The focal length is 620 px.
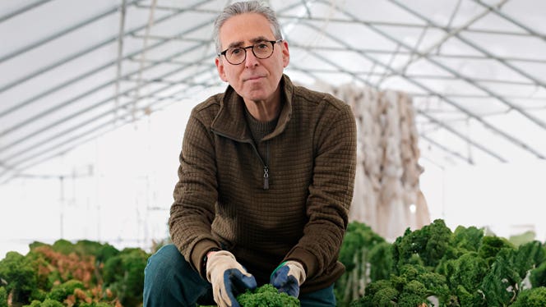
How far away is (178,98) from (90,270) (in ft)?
27.6

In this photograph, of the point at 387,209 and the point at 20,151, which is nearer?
the point at 387,209

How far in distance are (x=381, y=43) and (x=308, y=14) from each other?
1.45 m

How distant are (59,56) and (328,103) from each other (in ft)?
17.3

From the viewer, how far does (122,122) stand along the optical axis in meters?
11.2

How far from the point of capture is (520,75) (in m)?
8.61

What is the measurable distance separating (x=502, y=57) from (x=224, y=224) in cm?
732

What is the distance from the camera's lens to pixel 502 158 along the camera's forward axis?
10.9 metres

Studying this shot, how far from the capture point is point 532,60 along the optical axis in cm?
802

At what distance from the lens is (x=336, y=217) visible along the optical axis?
63.7 inches

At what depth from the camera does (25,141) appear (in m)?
8.59

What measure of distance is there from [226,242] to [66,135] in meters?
8.60

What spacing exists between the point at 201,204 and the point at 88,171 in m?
9.56

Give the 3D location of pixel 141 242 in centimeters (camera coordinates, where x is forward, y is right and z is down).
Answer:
(684, -145, 98)

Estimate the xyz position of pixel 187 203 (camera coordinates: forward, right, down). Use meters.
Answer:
(1.64, -0.23, 0.13)

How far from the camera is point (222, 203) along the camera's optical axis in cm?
178

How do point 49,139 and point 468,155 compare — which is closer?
point 49,139

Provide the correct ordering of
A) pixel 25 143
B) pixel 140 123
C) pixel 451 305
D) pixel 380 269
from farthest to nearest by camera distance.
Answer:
pixel 140 123
pixel 25 143
pixel 380 269
pixel 451 305

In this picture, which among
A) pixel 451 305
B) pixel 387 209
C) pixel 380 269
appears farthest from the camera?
pixel 387 209

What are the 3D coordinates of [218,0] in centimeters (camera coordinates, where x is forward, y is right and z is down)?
(735, -65, -182)

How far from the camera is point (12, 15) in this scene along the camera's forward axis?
486 centimetres

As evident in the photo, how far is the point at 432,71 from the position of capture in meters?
9.90

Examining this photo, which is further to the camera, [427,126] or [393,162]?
[427,126]
